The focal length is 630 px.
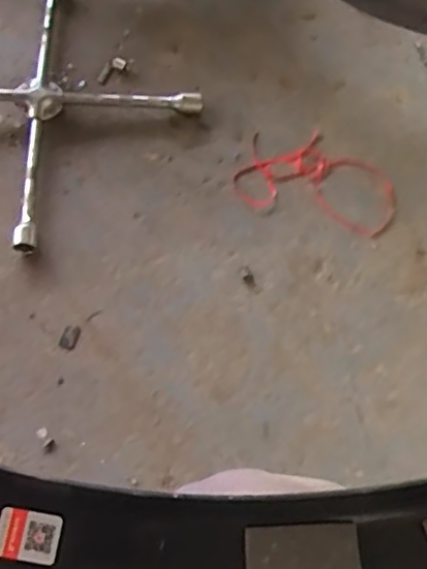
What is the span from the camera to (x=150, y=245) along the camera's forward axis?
80.3cm

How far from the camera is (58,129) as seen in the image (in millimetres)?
830

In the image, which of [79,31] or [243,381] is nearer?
[243,381]

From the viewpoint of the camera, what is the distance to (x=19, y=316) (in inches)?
29.13

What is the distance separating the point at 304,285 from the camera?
80.9 centimetres

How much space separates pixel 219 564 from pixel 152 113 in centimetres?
66.6

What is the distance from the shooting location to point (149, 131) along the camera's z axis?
84.9cm

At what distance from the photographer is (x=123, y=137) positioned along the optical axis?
0.841 meters

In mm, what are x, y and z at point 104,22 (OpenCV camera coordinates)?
(-162, -393, 914)

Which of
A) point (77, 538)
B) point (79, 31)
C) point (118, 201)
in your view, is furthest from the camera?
point (79, 31)

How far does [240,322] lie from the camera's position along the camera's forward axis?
0.777 metres

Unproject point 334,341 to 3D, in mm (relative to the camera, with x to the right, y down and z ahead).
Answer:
(144, 67, 785)

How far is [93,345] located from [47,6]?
1.620 feet

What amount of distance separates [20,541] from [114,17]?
821 millimetres

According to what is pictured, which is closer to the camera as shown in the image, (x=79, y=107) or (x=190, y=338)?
(x=190, y=338)

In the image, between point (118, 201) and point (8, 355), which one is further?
point (118, 201)

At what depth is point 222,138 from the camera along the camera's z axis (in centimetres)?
86.3

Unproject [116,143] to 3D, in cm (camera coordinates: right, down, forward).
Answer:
(-13.1, -19.1, 83.8)

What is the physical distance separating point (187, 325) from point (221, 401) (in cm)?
9.7

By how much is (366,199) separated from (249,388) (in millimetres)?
306

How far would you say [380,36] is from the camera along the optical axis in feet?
3.165

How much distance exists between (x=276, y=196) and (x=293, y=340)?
19.5 cm

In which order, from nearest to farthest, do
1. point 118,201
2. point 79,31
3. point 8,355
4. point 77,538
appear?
point 77,538 → point 8,355 → point 118,201 → point 79,31
